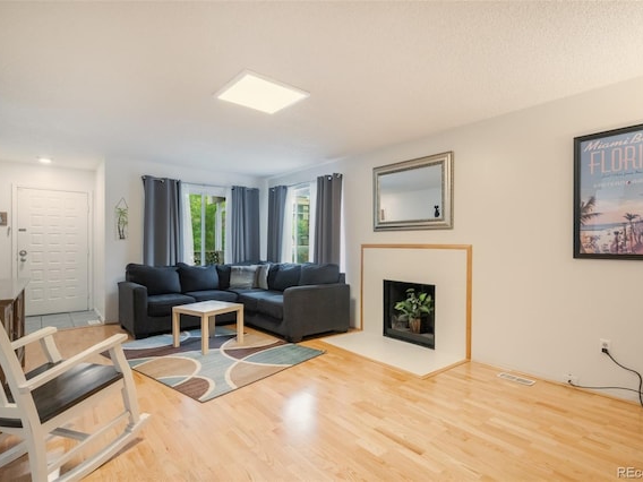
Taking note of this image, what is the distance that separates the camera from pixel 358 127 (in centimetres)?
356

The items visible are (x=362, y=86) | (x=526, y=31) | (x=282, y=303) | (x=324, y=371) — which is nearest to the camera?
(x=526, y=31)

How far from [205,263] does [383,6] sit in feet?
16.2

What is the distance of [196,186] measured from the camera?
5.75 metres

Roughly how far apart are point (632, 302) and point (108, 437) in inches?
142

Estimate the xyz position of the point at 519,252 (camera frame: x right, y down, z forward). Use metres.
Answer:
(1.78, 0.11, 3.10)

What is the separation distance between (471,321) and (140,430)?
292cm

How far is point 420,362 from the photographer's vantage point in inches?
132

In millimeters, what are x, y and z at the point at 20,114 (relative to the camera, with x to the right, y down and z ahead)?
(-2783, -1169, 3282)

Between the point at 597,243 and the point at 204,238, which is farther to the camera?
the point at 204,238

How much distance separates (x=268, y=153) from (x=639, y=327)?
13.5 ft

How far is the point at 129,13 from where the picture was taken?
180 centimetres

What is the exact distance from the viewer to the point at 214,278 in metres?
5.30

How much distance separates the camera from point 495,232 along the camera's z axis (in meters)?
3.27

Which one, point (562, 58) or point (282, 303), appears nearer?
point (562, 58)

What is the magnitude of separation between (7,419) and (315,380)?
1942 millimetres

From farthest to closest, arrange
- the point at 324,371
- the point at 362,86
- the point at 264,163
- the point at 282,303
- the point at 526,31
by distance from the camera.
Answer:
the point at 264,163 → the point at 282,303 → the point at 324,371 → the point at 362,86 → the point at 526,31

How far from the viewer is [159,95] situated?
281 centimetres

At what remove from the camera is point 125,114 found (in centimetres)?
325

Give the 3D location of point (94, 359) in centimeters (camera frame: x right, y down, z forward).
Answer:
(-224, 117, 349)

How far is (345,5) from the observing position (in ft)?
5.62

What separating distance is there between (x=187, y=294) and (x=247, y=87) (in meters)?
3.19

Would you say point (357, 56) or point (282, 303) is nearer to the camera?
point (357, 56)
